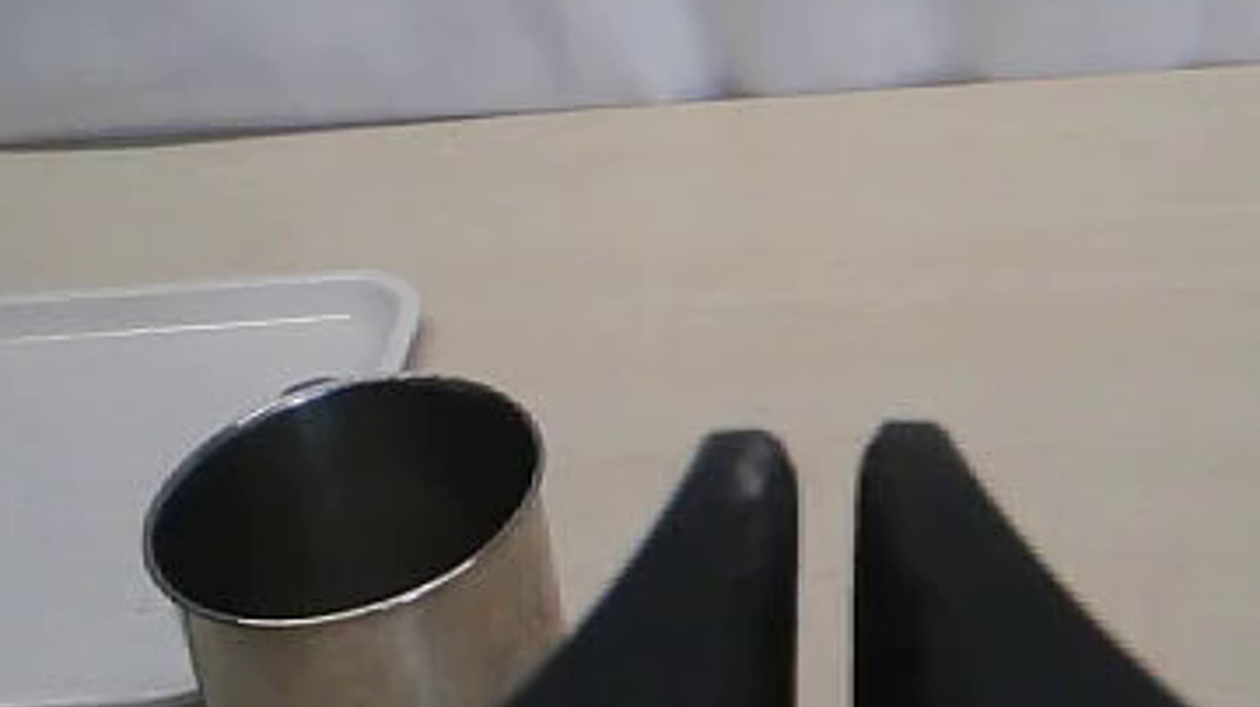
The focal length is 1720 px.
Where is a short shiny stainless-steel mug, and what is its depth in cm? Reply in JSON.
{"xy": [355, 544], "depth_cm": 40.9}
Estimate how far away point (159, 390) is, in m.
0.553
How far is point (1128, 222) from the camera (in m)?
0.598
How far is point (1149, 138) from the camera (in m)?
0.656
